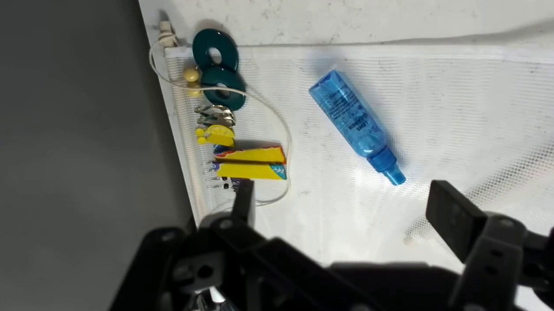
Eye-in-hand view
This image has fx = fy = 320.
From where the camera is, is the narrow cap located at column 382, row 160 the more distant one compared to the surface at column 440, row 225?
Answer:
yes
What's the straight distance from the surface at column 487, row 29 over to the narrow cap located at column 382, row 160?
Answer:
12.8 centimeters or so.
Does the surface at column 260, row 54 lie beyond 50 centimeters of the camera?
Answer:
no
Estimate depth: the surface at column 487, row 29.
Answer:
Maybe 23.3 centimeters.
